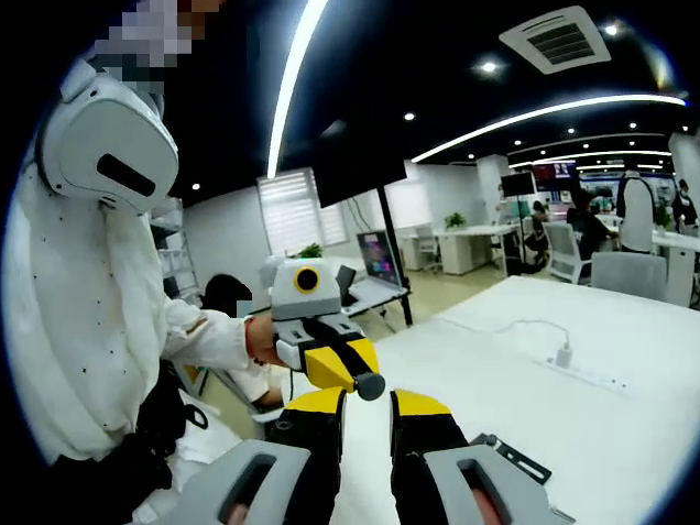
Operator: From this vantage point, how far off is the surface at (x=400, y=203) (centimeters)?
Robot: 515.4
Operator: How much distance separates the camera from the surface at (x=428, y=406) (centimeters)?
Robot: 7.5
Operator: What is the depth value of the surface at (x=298, y=313) (centimeters)?
Robot: 23.9
